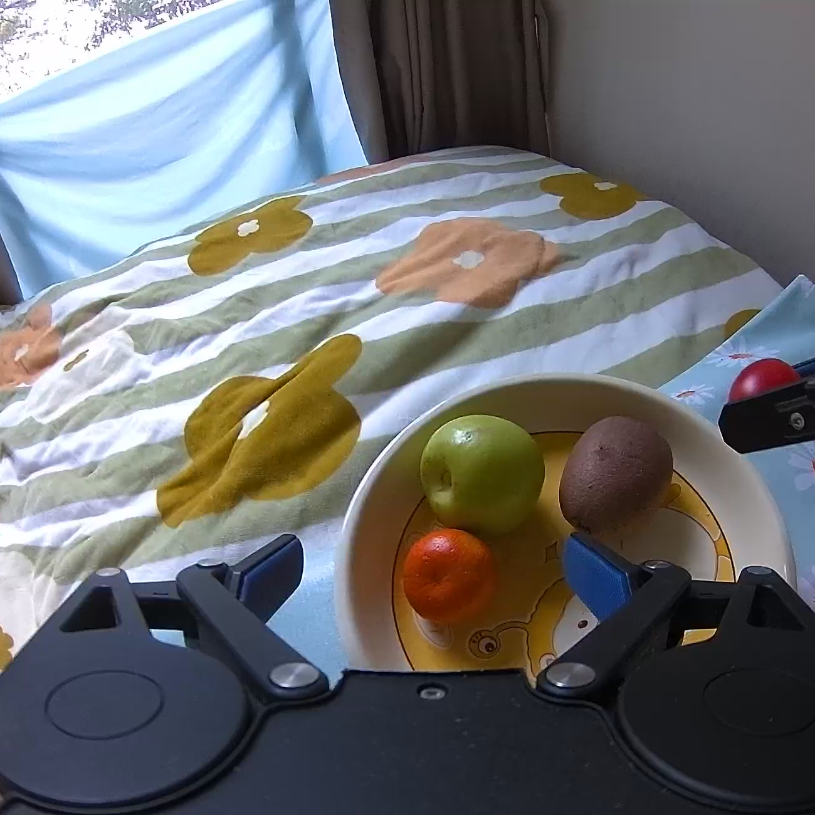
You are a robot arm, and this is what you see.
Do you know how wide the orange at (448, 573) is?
Around 3.7 cm

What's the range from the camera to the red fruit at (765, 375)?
Around 13.2 cm

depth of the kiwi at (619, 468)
Around 18.9 cm

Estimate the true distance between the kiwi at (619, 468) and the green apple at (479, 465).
Around 6.2 cm

